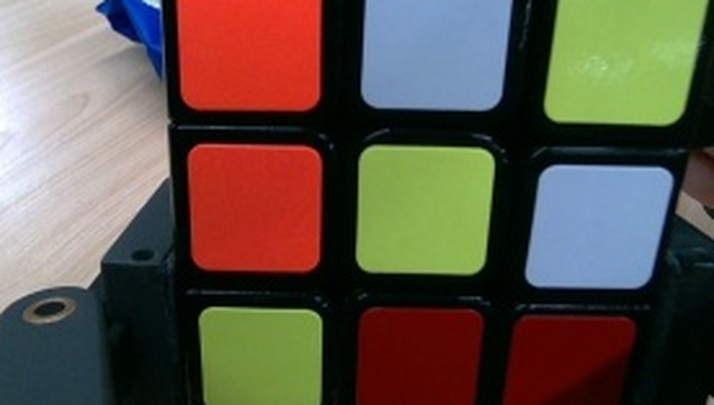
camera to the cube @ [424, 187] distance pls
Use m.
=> 0.07 meters.
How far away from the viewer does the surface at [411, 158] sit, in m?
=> 0.07 meters.
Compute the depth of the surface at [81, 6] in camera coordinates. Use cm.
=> 33 centimeters.
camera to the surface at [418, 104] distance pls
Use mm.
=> 64 millimeters.
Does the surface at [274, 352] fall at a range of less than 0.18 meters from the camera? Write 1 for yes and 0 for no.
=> 1
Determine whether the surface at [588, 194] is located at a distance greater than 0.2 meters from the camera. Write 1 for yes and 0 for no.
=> 0
